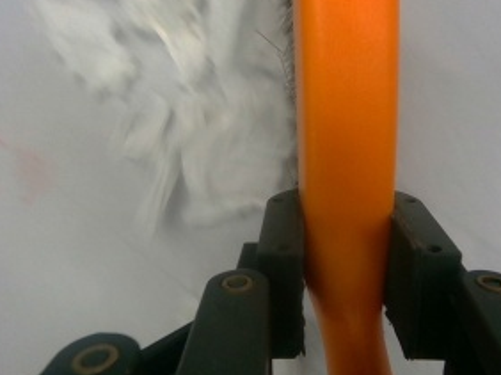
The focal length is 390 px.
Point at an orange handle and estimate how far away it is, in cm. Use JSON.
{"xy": [345, 16], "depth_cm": 8.3}
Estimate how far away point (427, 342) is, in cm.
7.9
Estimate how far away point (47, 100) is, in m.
0.187
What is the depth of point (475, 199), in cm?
14.9
